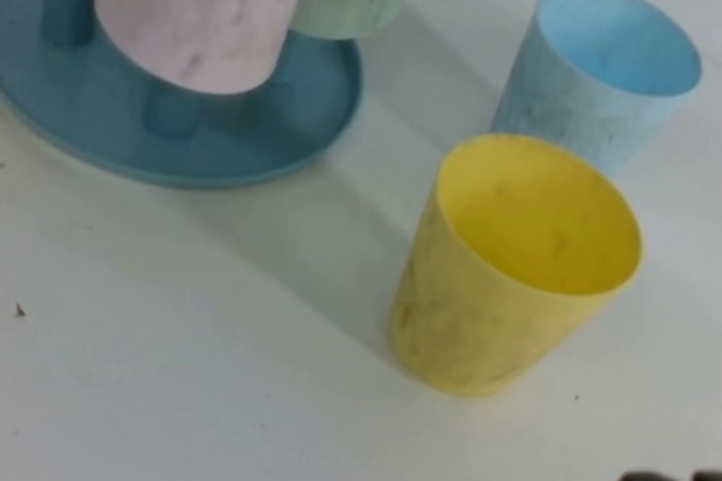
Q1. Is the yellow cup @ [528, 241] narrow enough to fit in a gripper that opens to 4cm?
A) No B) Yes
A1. A)

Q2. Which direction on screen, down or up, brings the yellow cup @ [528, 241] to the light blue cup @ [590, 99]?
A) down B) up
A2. B)

